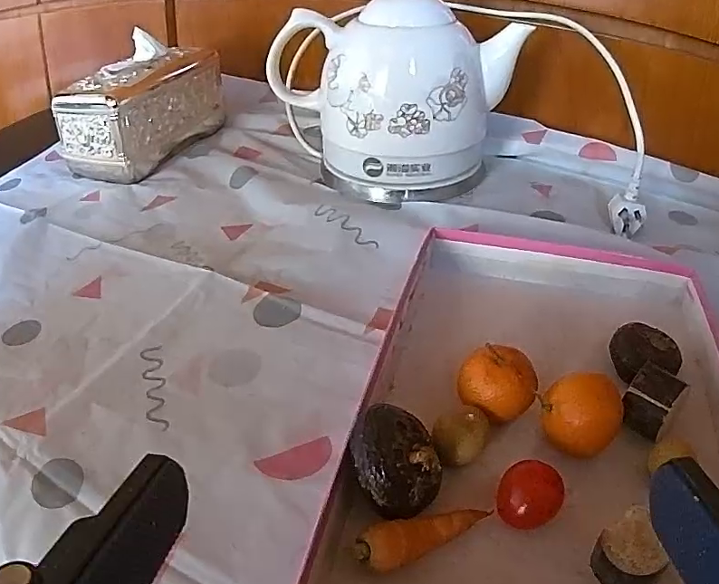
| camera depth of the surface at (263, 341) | 12.8 in |
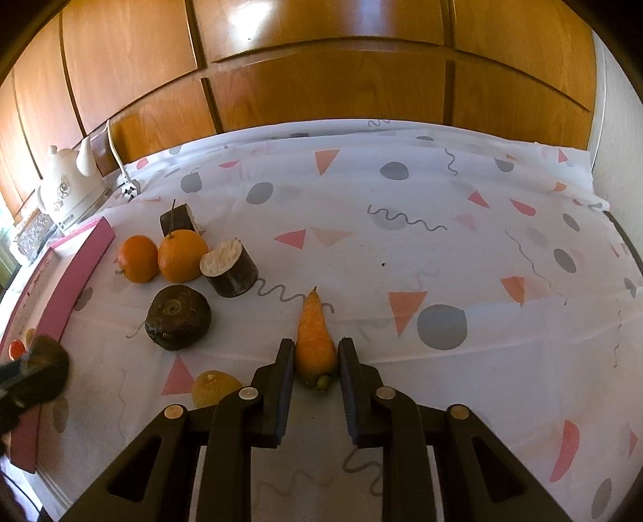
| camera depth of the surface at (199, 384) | 3.8 in |
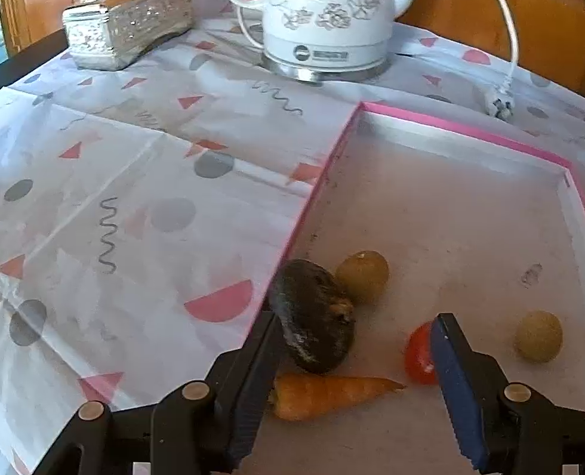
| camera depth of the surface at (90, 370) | 6.2 in |
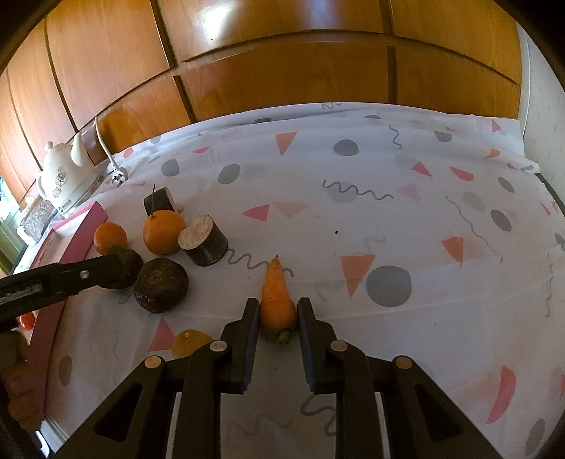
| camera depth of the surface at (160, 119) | 13.9 in |
